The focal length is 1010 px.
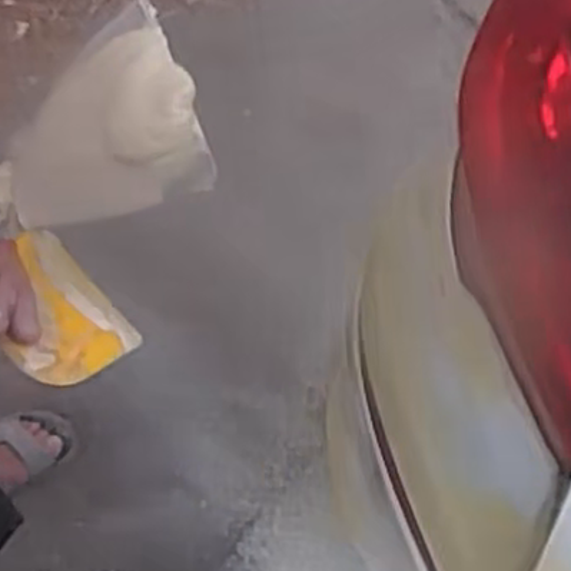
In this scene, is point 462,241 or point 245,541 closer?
point 462,241

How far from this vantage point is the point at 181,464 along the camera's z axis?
1387 mm

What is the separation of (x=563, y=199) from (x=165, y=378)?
2.950 ft

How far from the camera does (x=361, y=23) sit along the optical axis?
1.666 m

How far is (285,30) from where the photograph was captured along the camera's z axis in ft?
5.463

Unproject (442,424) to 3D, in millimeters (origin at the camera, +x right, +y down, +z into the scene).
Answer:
(110, 97, 722)

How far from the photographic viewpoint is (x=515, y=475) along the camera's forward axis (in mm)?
650

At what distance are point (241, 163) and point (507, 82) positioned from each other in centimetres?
95.5

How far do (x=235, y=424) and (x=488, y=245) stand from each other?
0.815 m

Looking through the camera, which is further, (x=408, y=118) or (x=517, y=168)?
(x=408, y=118)

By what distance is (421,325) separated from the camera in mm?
743

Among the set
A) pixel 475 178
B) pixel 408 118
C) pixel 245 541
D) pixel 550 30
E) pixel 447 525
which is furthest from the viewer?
pixel 408 118

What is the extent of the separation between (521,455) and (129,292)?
0.866m

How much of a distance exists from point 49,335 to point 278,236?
1.001 meters

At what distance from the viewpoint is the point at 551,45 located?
60.5cm

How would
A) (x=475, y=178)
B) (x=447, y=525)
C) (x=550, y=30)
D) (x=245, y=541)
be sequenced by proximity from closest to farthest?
1. (x=550, y=30)
2. (x=475, y=178)
3. (x=447, y=525)
4. (x=245, y=541)

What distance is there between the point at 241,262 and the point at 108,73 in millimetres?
1062

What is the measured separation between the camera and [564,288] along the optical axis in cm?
58.9

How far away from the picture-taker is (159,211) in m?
1.468

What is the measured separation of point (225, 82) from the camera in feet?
5.353

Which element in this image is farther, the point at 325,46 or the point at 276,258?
the point at 325,46

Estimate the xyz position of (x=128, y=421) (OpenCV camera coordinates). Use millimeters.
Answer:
(-220, 190, 1400)

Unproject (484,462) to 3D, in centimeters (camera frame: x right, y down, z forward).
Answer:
(13.0, 11.7, 67.9)
